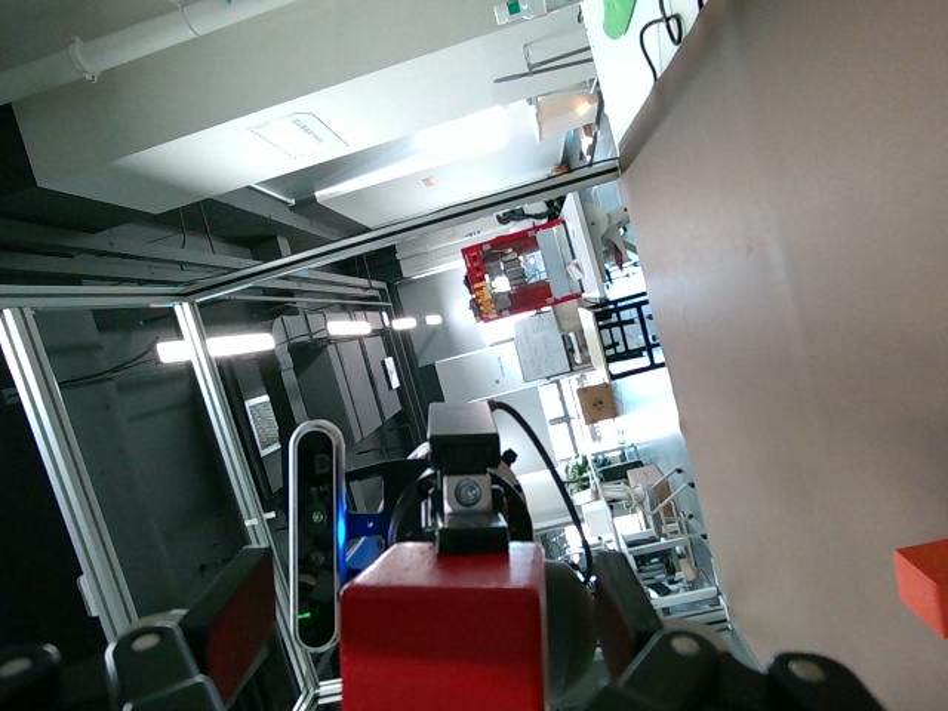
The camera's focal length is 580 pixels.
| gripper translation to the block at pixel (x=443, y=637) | right by 0.1 inches, then down by 0.2 inches, then back by 1.0 inches |
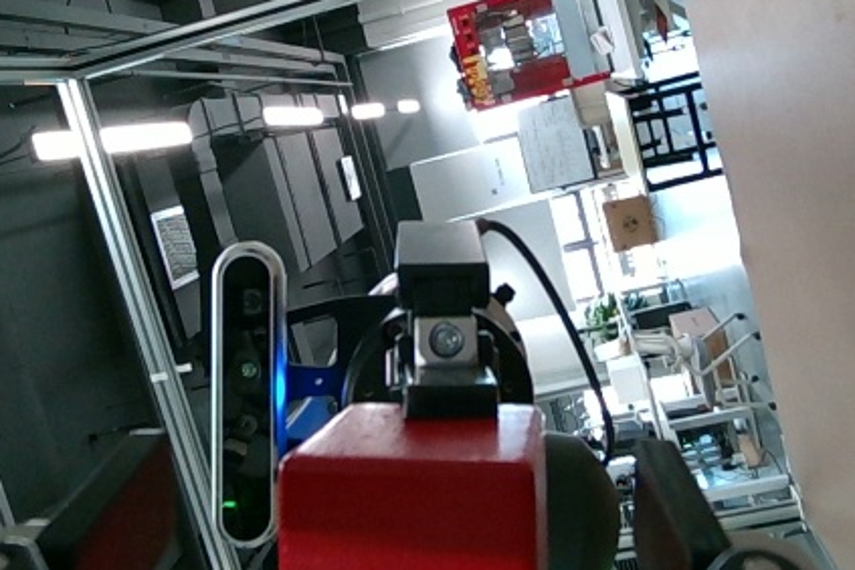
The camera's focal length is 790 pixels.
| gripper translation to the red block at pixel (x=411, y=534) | right by 0.0 inches, then down by 0.3 inches, then back by 0.7 inches |
